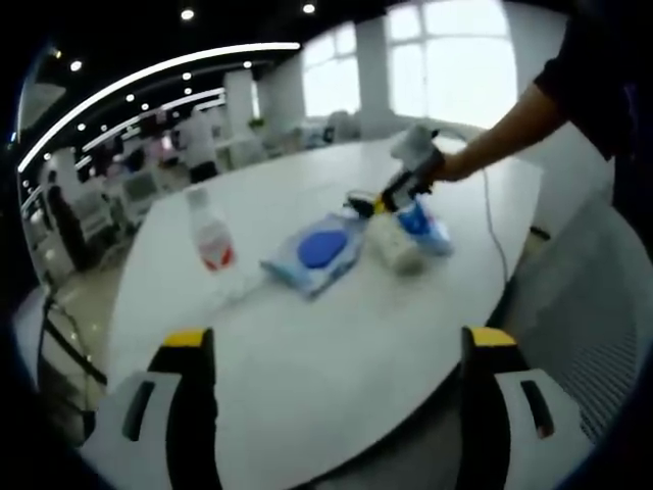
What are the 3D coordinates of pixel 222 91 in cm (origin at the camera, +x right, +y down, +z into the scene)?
(-312.4, -415.8, 441.3)

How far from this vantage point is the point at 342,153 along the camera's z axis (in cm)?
112.0

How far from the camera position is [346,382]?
19.5 centimetres

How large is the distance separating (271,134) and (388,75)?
190.4cm

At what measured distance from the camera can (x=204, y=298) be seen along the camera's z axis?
304mm

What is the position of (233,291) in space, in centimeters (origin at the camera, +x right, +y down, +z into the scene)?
(-15.5, 7.9, 30.0)

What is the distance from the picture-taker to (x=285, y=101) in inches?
184.55

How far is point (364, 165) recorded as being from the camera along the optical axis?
0.87 meters

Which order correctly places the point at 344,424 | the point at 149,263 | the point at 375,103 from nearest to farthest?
the point at 344,424
the point at 149,263
the point at 375,103

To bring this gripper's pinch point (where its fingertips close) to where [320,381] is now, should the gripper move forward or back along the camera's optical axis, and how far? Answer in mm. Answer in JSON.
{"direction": "forward", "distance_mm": 72}

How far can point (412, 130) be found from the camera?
283 millimetres

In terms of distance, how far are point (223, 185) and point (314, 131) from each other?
2.63m

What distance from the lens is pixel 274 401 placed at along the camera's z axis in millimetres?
175

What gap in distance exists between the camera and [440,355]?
0.20m

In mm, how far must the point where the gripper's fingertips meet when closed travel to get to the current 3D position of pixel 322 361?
129

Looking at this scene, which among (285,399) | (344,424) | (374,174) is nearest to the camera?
(344,424)

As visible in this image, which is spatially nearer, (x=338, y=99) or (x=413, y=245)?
(x=413, y=245)

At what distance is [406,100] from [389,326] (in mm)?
3065

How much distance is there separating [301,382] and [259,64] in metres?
6.87

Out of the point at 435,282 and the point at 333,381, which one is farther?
the point at 435,282

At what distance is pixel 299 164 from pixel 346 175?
12.25 inches

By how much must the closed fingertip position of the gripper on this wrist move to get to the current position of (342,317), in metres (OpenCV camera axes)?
(0.013, 0.051, 0.145)

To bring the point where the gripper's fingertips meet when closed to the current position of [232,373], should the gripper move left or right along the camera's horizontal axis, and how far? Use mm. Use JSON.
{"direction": "left", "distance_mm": 119}

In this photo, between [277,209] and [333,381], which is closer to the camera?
[333,381]

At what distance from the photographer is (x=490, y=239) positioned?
381mm

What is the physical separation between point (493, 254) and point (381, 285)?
0.801 ft

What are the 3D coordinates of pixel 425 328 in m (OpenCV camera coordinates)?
(0.116, 0.112, 0.241)
